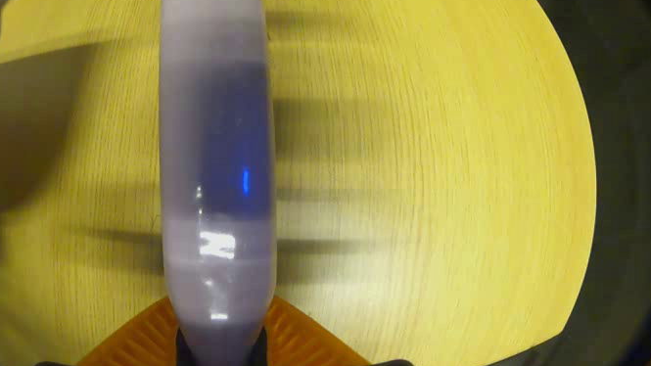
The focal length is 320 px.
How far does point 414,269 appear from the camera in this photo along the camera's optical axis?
189 mm

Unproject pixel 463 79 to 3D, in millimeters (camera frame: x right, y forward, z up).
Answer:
(106, 199, 78)

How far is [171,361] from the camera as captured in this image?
0.08 meters

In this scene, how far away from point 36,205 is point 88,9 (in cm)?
17.2

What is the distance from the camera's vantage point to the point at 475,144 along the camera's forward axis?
0.654 feet

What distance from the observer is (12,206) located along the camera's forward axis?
0.438ft

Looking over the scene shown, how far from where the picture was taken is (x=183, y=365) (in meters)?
0.08

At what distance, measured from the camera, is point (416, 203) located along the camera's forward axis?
0.19m

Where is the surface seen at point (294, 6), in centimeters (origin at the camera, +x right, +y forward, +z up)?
(-1.0, 17.6, 13.0)

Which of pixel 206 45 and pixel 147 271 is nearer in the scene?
pixel 206 45

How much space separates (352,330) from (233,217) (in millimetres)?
141

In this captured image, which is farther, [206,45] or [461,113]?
[461,113]

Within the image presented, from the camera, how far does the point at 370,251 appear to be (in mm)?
182

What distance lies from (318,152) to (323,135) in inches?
0.44

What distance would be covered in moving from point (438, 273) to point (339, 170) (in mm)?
103

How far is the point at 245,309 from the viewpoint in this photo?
0.299 ft

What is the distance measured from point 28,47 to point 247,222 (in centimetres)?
23.9

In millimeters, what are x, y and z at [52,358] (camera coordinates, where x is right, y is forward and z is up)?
(-194, 138, -169)

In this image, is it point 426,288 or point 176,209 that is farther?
point 426,288

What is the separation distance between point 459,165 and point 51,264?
0.28 m

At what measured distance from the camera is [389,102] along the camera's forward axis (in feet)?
0.61
